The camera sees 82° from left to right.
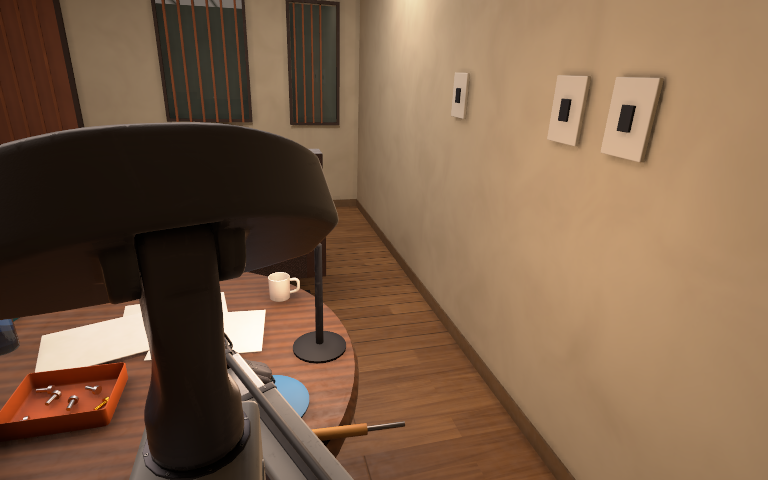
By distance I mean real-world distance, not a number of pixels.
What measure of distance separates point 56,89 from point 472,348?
4.497 meters

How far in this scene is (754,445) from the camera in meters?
1.077

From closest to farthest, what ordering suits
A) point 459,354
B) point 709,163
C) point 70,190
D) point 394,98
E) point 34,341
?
point 70,190 < point 709,163 < point 34,341 < point 459,354 < point 394,98

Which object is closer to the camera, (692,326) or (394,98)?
(692,326)

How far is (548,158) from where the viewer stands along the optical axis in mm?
1780

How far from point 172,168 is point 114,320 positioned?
1.449m

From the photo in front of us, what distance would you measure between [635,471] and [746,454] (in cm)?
41.9

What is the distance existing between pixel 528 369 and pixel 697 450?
815mm

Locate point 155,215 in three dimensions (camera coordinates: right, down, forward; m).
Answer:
(-0.107, -0.011, 0.206)

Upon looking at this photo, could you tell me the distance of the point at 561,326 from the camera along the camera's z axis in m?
1.764

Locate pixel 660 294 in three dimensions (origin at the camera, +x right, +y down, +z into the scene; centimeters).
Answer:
(81.9, 16.1, 131.0)

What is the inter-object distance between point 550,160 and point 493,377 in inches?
46.24

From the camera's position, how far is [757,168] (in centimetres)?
103.3

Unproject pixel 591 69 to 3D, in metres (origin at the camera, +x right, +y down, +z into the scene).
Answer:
(0.715, -0.588, 1.523)

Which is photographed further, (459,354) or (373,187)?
(373,187)

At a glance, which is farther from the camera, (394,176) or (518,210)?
(394,176)

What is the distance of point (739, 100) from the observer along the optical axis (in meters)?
1.063

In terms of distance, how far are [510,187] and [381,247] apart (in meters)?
2.247

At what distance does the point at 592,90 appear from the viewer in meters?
1.525

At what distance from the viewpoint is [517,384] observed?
6.923 feet

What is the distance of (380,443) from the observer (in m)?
1.982

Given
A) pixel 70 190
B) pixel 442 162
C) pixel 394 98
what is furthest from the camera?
pixel 394 98

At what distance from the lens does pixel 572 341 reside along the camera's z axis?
5.595 ft
